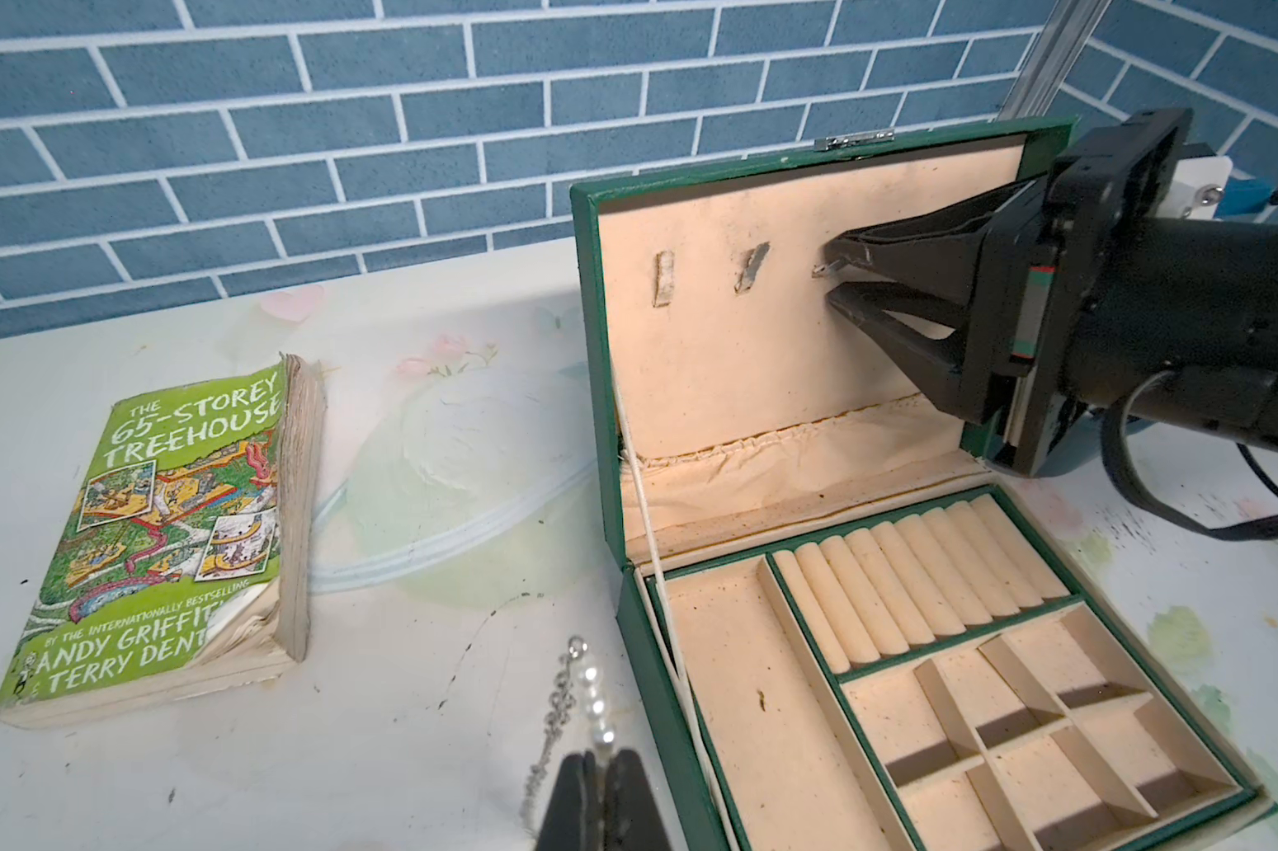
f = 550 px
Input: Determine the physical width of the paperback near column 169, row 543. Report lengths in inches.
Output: Approx. 5.3 in.
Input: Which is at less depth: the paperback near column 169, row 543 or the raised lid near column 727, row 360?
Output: The raised lid.
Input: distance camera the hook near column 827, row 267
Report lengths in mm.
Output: Approx. 241 mm.
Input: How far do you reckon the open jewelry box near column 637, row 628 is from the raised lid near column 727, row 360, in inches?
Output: Approx. 5.0 in.
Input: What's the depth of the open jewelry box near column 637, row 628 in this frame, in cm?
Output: Approx. 26.9 cm.
